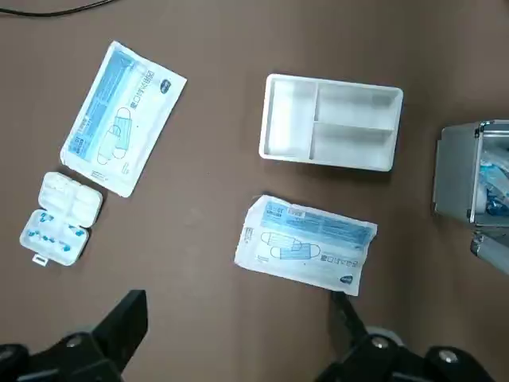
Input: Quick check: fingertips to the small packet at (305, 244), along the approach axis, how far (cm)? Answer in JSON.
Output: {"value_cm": 41.1}
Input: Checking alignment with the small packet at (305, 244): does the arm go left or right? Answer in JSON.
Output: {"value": "right"}
